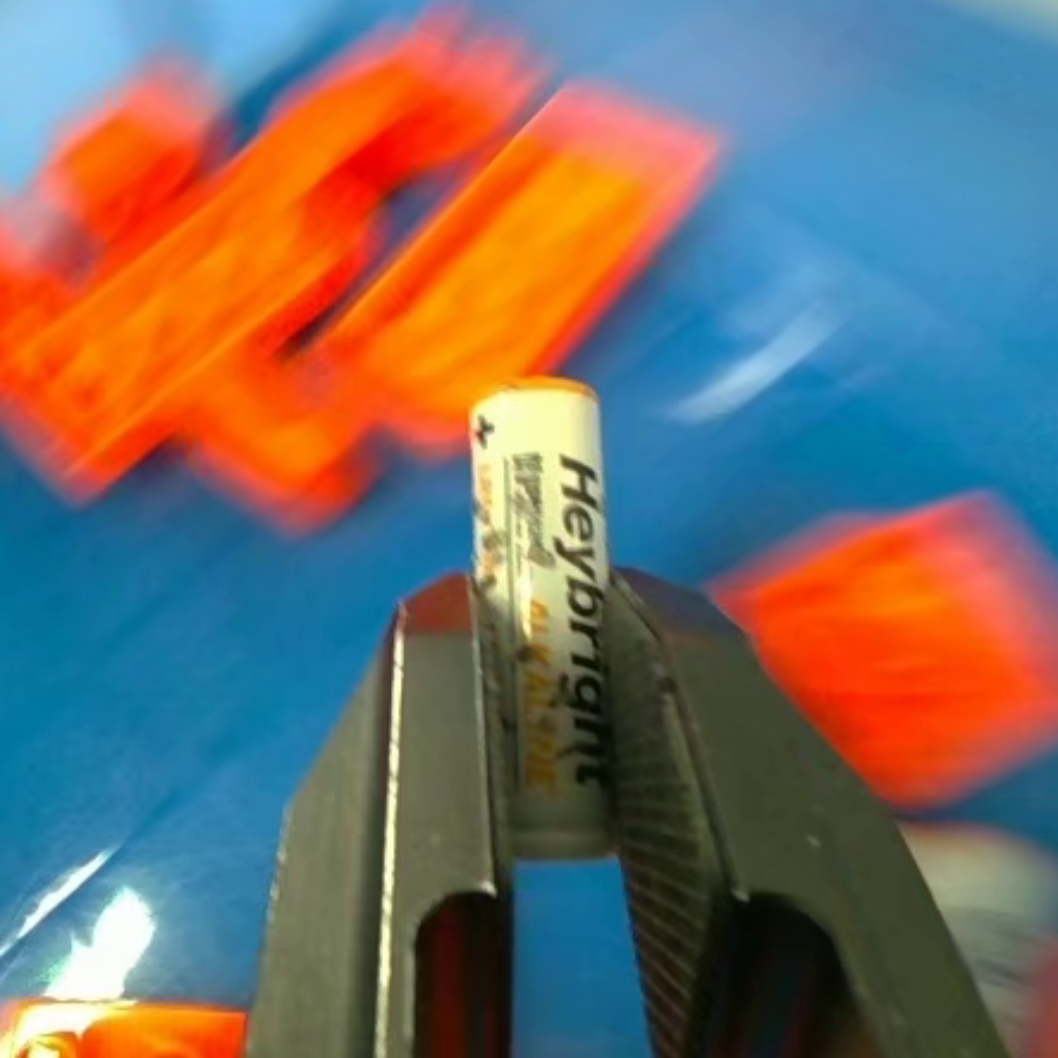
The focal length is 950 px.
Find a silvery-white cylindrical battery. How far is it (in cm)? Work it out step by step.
Location: (536, 433)
Edge pixels: (535, 378), (552, 855)
Size in pixels = sqrt((552 - 535)^2 + (855 - 378)^2) = 477 px
Actual size ≈ 4.8 cm
Distance from the camera = focal length * actual size / size in pixels = 950 * 4.8 / 477 = 9.6 cm
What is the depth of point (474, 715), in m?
0.070
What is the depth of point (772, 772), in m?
0.065
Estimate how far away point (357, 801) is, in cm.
6.6
